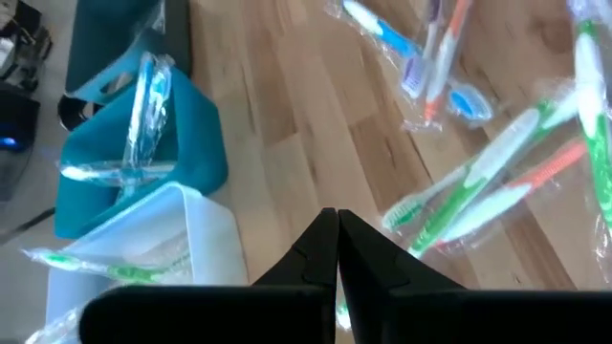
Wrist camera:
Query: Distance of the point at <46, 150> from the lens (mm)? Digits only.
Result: 2627
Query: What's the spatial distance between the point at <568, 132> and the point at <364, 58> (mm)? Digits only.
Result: 159
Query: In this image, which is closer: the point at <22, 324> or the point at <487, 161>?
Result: point at <487, 161>
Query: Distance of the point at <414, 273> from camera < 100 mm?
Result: Yes.
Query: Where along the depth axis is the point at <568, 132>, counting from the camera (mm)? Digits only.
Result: 181
